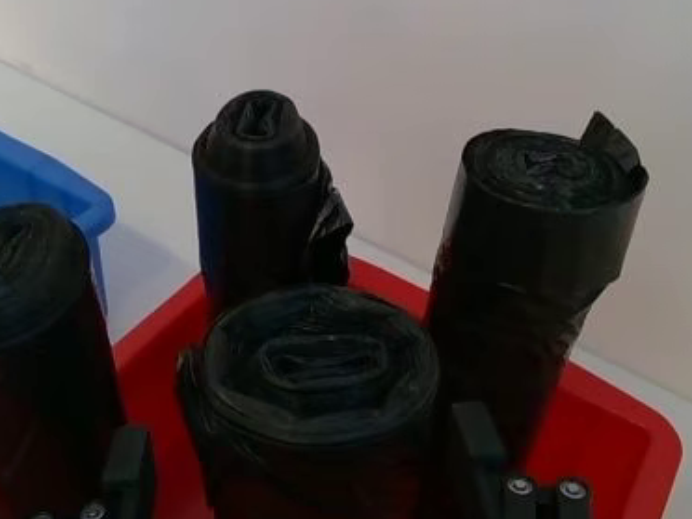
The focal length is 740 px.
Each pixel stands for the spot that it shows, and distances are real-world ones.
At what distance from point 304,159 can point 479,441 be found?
9.0 centimetres

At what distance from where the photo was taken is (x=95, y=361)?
16.6 centimetres

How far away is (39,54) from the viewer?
49.7 centimetres

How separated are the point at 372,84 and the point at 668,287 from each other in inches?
6.34

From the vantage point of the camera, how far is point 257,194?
199 mm

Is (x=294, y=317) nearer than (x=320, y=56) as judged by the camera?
Yes

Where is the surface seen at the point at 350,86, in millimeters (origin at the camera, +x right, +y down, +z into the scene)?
(2, -87, 363)

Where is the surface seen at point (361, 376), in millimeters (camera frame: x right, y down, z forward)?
(3, 22, 144)

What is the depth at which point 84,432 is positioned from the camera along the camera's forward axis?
0.559ft

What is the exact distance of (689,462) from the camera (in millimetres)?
336

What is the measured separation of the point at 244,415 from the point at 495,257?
86 millimetres

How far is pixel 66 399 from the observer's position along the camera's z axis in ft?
0.52

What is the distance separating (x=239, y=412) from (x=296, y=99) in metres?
0.28

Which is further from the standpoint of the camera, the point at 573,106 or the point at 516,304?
the point at 573,106

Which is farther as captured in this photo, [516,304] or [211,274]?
[211,274]

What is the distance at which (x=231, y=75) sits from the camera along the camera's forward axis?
0.40 metres

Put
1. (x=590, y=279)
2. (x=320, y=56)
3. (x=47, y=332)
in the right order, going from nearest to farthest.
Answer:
(x=47, y=332), (x=590, y=279), (x=320, y=56)

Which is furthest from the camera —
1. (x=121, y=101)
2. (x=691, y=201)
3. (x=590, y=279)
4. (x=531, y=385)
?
(x=121, y=101)

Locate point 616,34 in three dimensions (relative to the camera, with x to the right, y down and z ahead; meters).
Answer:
(0.101, -0.085, 0.279)

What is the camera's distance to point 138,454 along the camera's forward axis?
158 mm

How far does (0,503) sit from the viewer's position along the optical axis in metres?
0.18

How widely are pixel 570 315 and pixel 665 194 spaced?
0.13 meters

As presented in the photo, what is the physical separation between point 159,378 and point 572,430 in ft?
0.49
